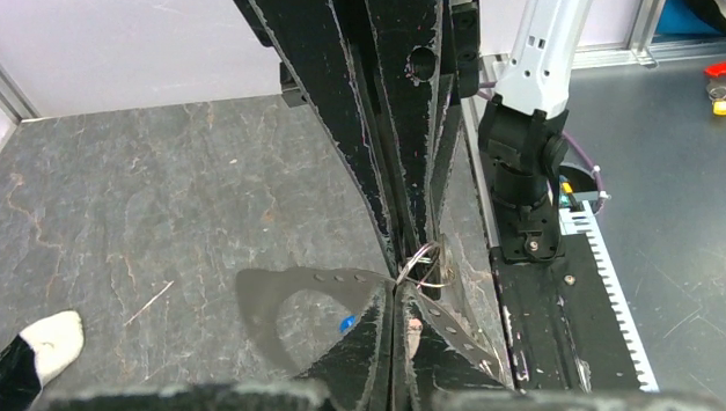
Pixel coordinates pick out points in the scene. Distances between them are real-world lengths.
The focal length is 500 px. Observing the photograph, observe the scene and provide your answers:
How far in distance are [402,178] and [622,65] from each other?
751mm

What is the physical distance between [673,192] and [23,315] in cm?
77.8

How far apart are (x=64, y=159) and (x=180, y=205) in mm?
232

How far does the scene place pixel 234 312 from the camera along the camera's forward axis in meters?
0.558

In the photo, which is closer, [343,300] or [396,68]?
[396,68]

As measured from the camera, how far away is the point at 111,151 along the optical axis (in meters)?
0.772

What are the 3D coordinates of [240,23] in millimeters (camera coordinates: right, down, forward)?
(-181, -271, 775)

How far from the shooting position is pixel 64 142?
80.1 cm

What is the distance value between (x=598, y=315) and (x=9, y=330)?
2.109ft

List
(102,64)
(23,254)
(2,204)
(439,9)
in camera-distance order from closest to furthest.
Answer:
(439,9)
(23,254)
(2,204)
(102,64)

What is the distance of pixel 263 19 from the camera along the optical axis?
0.434 feet

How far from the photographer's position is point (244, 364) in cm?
51.3

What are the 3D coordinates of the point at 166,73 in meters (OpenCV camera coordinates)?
(-0.314, -0.211, 0.838)

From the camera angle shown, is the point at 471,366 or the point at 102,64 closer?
the point at 471,366

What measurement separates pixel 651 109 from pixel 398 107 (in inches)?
26.88

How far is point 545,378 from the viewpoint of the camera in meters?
0.459

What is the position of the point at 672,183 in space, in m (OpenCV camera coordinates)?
(0.382, -0.028, 0.591)

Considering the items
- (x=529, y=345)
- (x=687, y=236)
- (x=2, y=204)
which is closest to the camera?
(x=529, y=345)

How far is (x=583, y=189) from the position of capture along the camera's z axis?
604 mm

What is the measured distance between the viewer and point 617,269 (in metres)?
0.524

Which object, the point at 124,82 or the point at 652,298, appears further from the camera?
the point at 124,82

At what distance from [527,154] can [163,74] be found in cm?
61.5

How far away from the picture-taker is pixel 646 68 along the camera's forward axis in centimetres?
74.6
